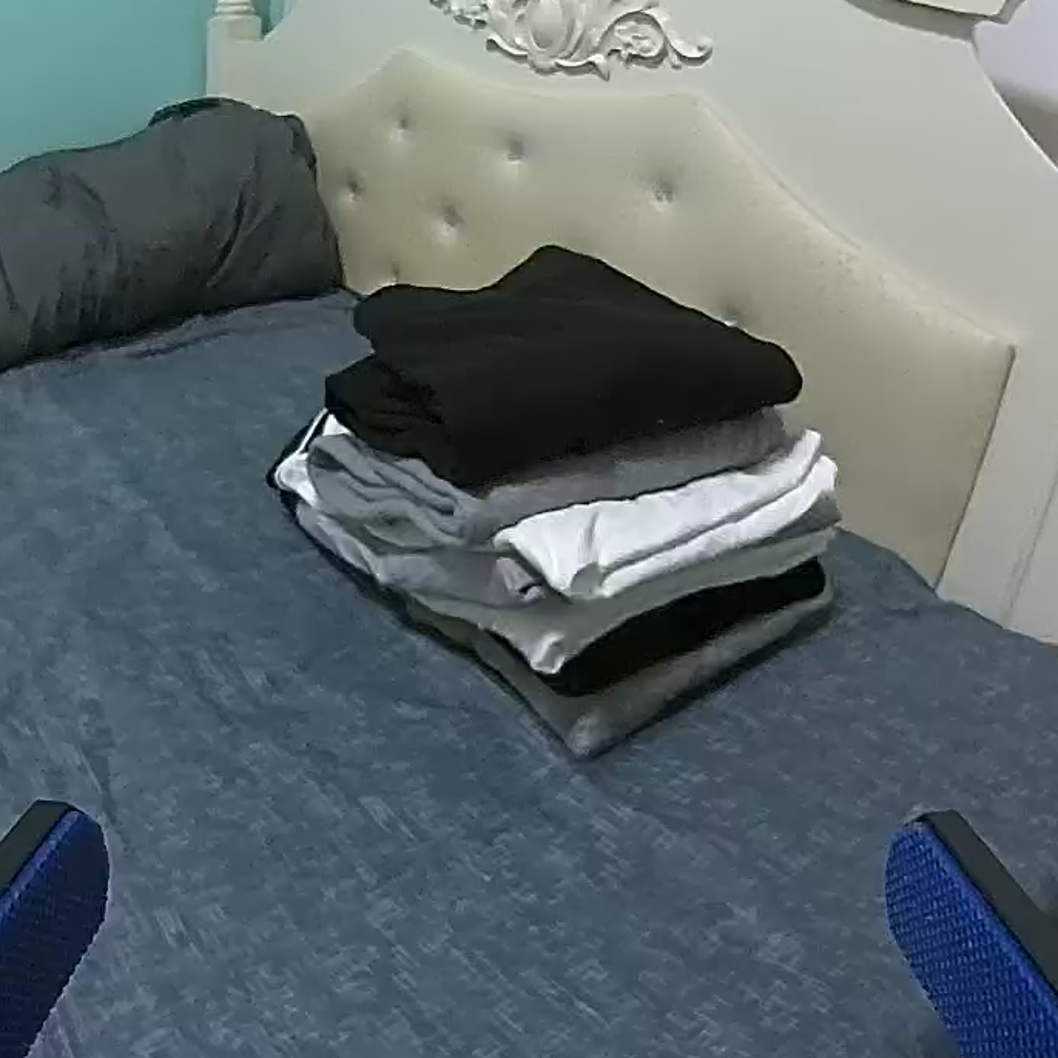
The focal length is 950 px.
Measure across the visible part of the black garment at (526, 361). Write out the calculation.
True size ≈ 25.0 cm
Endpoints: (335, 414), (704, 313)
Size in pixels = √((704 - 335)² + (414 - 313)²) = 383 px
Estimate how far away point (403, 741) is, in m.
0.58
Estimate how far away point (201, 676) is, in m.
0.63
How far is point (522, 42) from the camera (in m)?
0.92
